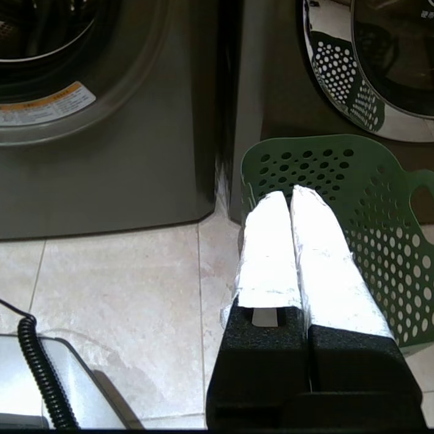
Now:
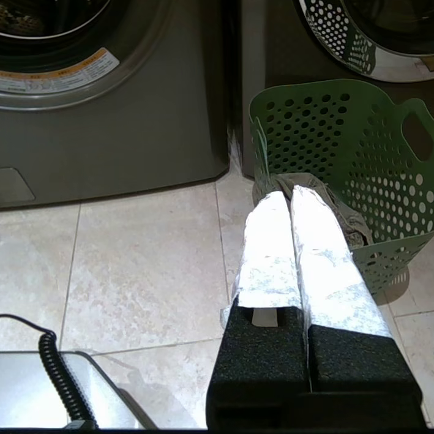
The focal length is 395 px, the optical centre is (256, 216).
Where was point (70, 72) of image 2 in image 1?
[38, 105]
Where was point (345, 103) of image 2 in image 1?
[348, 158]
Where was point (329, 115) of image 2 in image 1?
[328, 169]
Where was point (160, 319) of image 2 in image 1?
[125, 387]
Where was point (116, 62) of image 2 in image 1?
[92, 98]
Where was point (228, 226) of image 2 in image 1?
[208, 277]
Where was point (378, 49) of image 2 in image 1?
[388, 106]
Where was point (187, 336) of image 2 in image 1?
[154, 411]
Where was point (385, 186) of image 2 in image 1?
[385, 256]
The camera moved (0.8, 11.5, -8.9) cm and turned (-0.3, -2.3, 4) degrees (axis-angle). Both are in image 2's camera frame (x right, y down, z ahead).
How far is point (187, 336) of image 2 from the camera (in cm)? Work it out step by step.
In image 1: (154, 411)
Lens distortion: small
With the camera's turn undone = (154, 411) rotated by (0.3, 2.3, -4) degrees = (185, 413)
Shift in y = 413 - 336 = 77 px
Pixels from centre = 413 - 216 = 197 px
Depth = (focal length · move down - pixels from centre · move ahead) / shift = (395 · 11.5 - 197 · (-8.9)) / 77 = (4542.5 - (-1753.3)) / 77 = 6295.8 / 77 = 81.8 cm
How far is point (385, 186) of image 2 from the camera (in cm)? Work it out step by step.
In image 1: (385, 256)
Lens distortion: small
With the camera's turn undone = (385, 256) rotated by (0.3, 2.3, -4) degrees = (405, 245)
Shift in y = 245 - 186 = 59 px
Pixels from centre = 245 - 216 = 29 px
Depth = (focal length · move down - pixels from centre · move ahead) / shift = (395 · 11.5 - 29 · (-8.9)) / 59 = (4542.5 - (-258.1)) / 59 = 4800.6 / 59 = 81.4 cm
